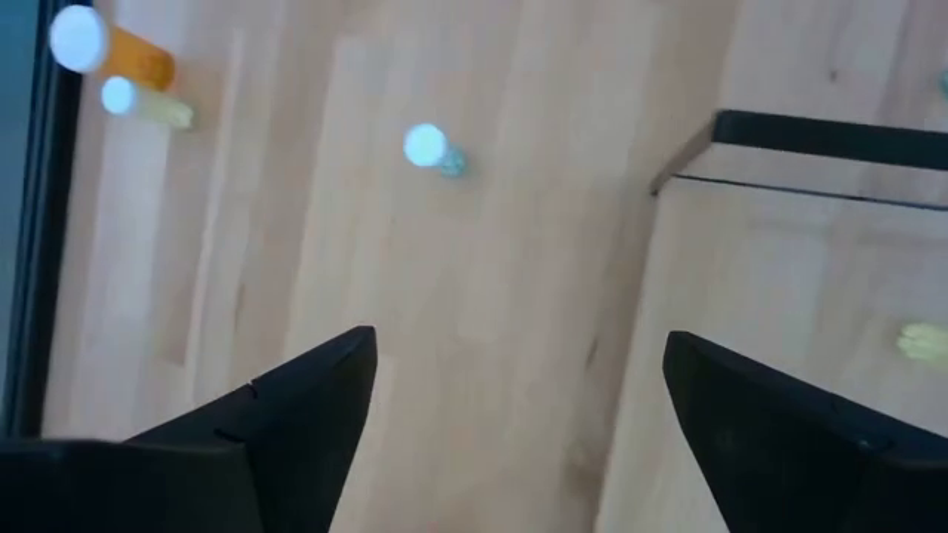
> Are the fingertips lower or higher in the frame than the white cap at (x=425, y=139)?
lower
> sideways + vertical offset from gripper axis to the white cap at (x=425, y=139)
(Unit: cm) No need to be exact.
left by 4 centimetres, up by 3 centimetres
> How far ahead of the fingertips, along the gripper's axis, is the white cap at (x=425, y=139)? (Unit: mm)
212 millimetres
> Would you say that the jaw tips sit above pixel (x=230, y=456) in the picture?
yes
